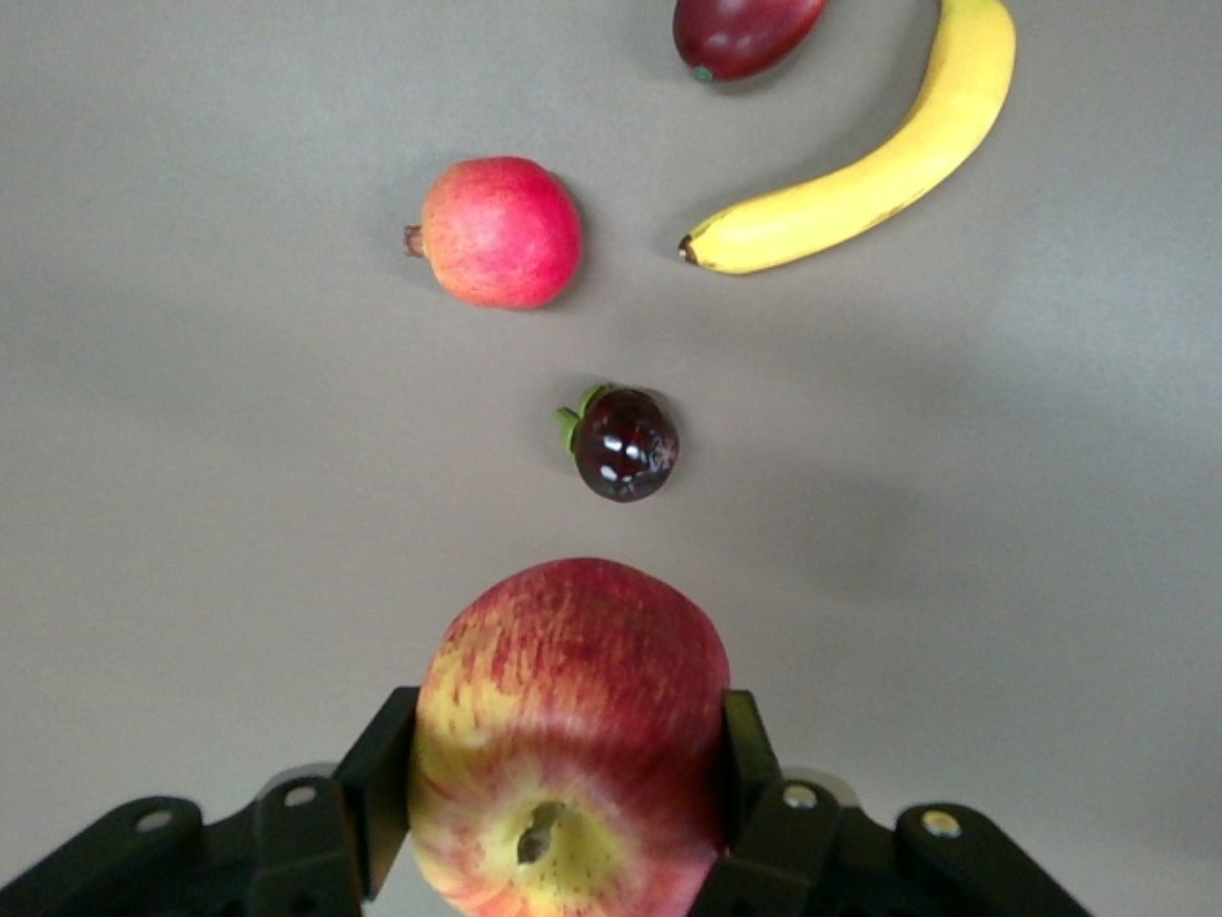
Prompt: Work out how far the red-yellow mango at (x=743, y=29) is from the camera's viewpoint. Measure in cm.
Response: 33.1 cm

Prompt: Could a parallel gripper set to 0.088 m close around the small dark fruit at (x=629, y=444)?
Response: Yes

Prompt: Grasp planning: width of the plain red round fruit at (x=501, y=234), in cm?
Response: 8.0 cm

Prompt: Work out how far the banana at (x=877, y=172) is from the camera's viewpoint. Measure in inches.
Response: 13.9 in

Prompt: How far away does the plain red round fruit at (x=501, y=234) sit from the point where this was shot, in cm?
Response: 34.6 cm

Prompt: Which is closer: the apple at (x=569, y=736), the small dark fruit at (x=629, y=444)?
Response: The apple

